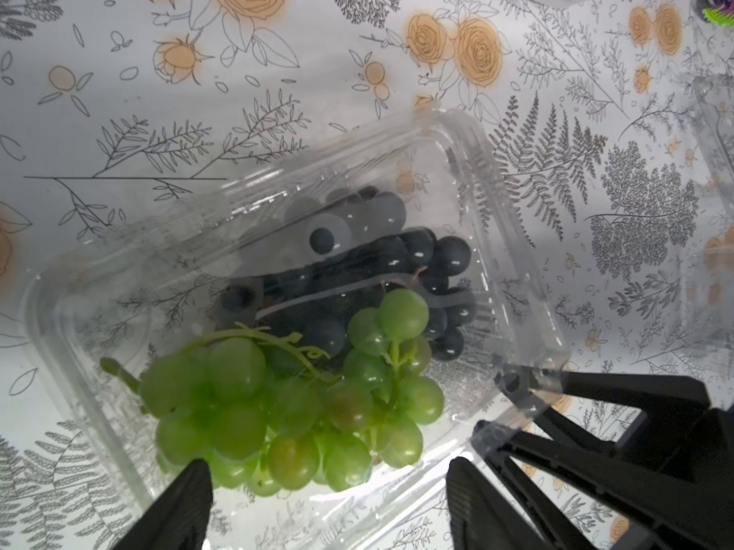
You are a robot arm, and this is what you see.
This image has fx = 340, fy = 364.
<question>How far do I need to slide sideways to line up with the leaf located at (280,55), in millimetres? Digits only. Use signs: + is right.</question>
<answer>-23</answer>
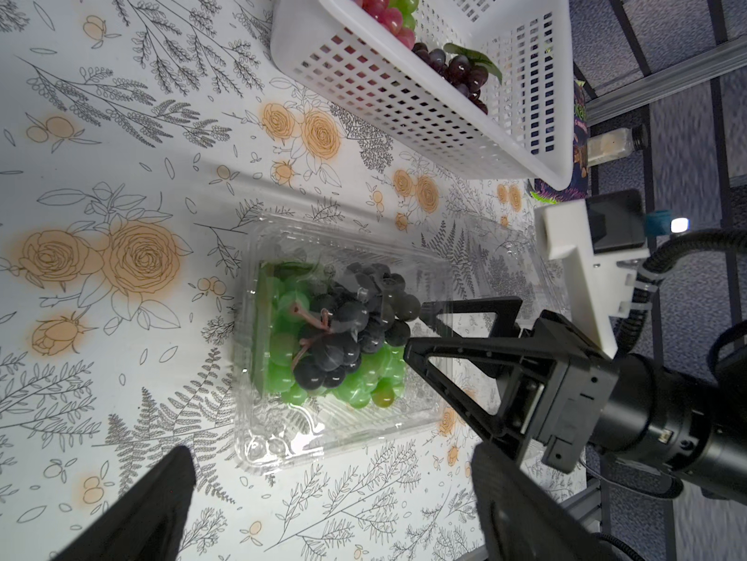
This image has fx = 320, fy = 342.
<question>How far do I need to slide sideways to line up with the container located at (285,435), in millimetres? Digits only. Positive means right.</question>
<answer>-33</answer>
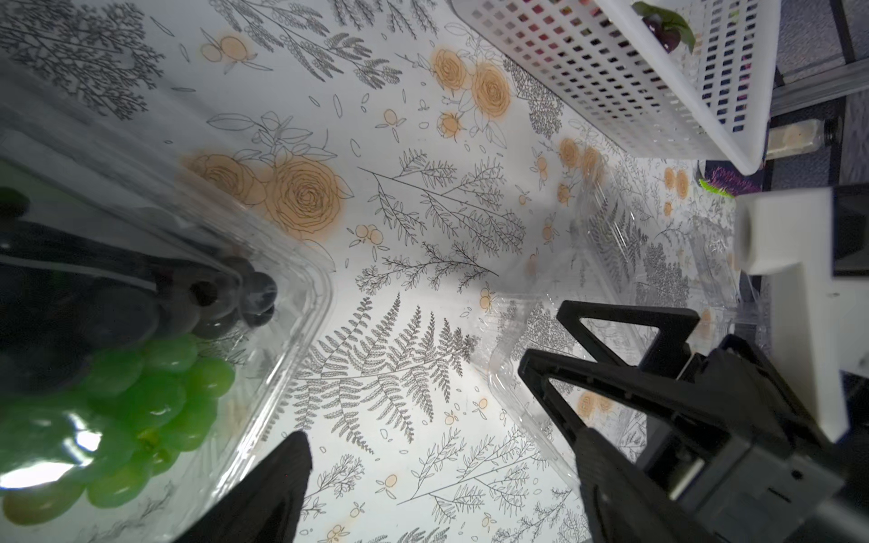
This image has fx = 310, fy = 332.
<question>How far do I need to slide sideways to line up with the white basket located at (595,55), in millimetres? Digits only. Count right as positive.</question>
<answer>110</answer>
